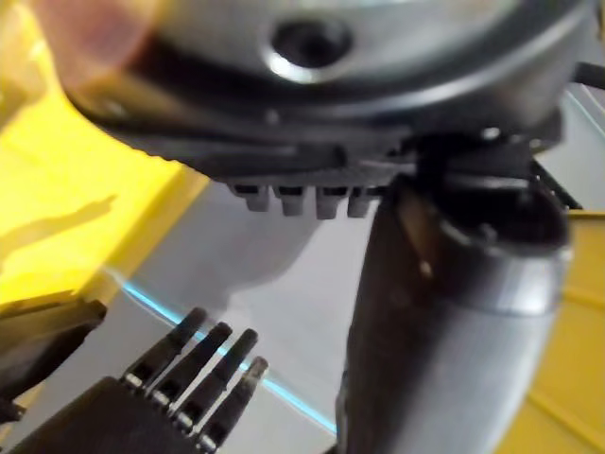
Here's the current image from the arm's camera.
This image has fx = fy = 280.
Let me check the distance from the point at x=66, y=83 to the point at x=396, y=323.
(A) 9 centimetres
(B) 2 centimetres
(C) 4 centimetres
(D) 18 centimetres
(A) 9 centimetres

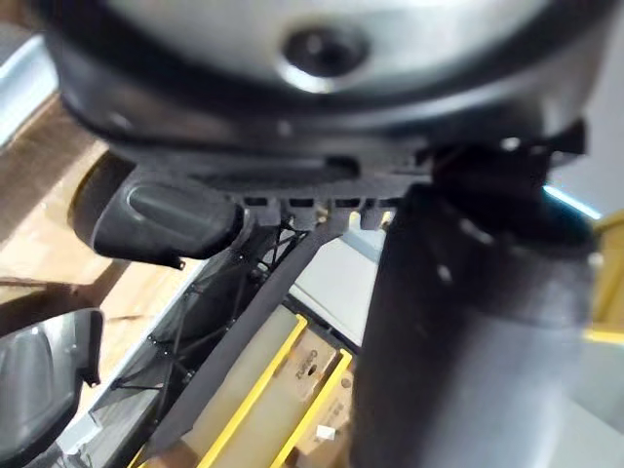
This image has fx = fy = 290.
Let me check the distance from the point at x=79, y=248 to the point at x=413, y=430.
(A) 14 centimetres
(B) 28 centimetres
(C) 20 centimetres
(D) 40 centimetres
(D) 40 centimetres

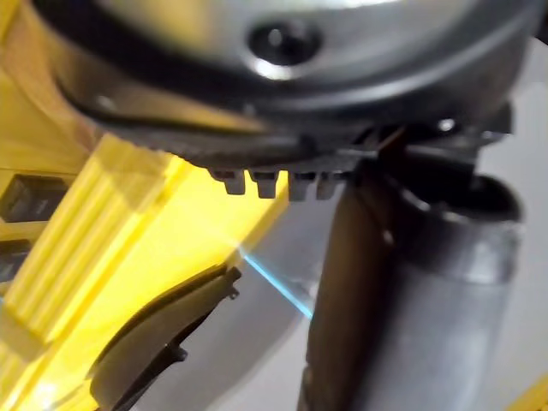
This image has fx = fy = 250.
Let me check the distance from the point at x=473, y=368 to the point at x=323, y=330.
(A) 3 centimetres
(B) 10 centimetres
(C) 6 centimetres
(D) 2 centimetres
(A) 3 centimetres

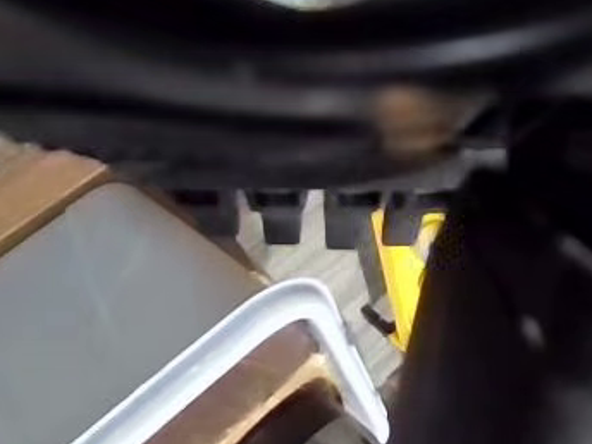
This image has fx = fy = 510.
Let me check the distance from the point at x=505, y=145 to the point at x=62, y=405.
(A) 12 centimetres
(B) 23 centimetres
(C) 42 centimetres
(C) 42 centimetres

